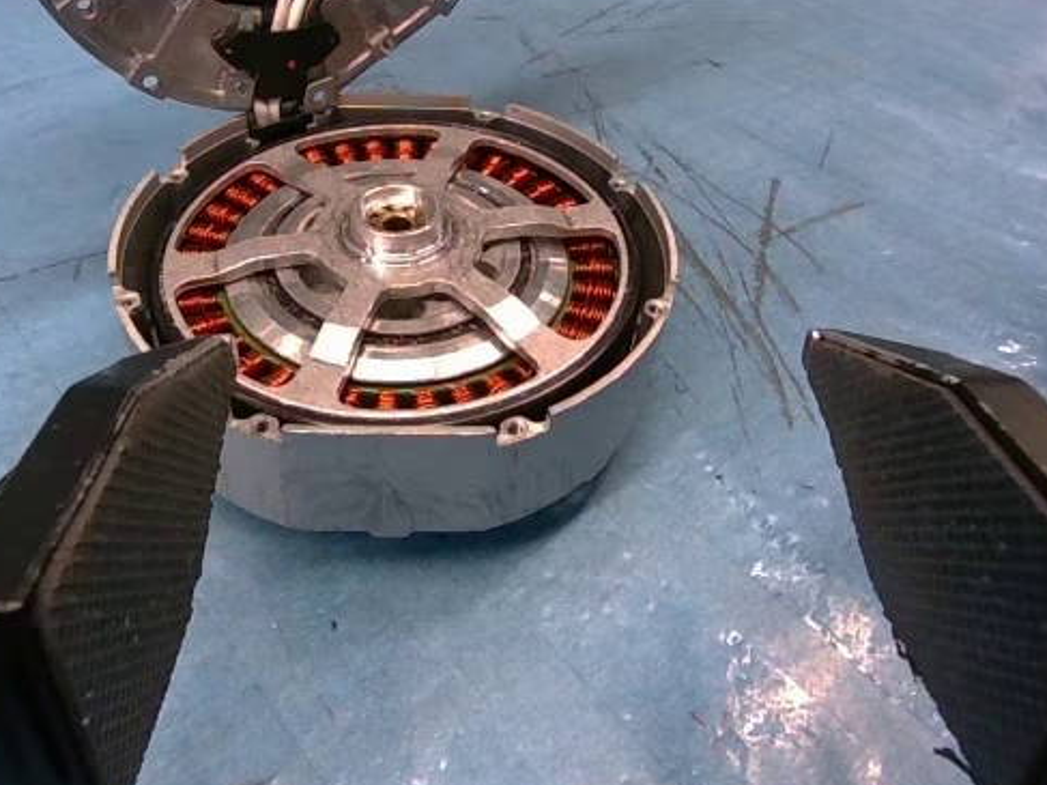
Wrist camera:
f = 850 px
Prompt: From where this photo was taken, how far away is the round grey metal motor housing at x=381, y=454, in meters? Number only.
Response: 0.114

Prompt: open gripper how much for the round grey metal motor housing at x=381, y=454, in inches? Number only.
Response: 3.3

